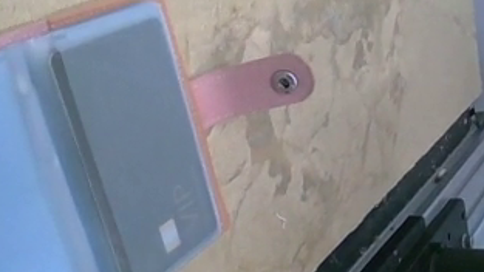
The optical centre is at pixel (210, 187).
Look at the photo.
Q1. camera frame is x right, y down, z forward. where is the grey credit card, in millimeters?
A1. (-31, -37, 226)

